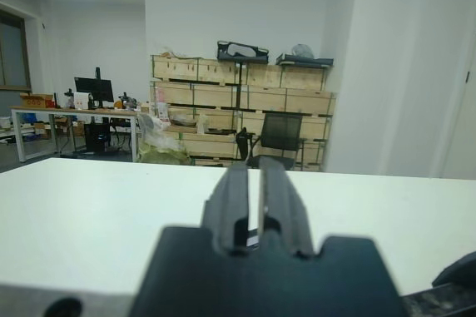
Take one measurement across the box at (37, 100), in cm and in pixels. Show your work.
Actual size ≈ 41.7 cm
Endpoints: (21, 100), (53, 101)
Apparent size = √((53 − 21)² + (101 − 100)²) = 32 px
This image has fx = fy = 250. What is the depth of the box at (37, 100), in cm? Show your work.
Distance = focal length × actual size / apparent size = 250 × 41.7 / 32 = 325.8 cm
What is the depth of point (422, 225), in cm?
42.4
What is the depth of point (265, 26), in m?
3.058
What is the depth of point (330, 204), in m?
0.499
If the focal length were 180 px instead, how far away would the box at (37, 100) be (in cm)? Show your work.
Distance = focal length × actual size / apparent size = 180 × 41.7 / 32 = 234.6 cm
